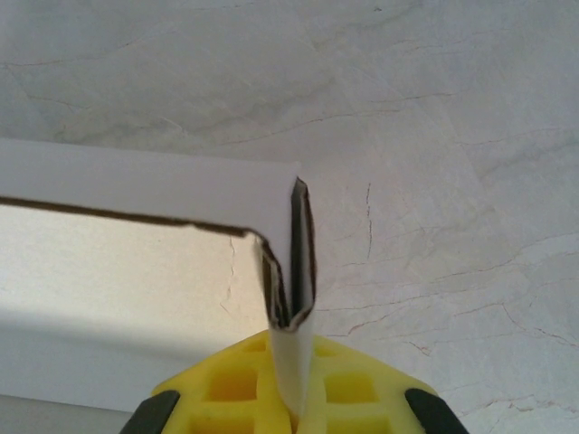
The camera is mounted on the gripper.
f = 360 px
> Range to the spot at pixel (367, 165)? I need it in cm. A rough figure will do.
22
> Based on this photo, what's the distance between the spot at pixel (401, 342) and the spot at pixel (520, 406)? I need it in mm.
106
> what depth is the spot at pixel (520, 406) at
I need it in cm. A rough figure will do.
24
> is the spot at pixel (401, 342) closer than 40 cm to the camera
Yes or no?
yes
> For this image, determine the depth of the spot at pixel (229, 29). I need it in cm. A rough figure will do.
20
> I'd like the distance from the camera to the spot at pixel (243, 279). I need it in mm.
191
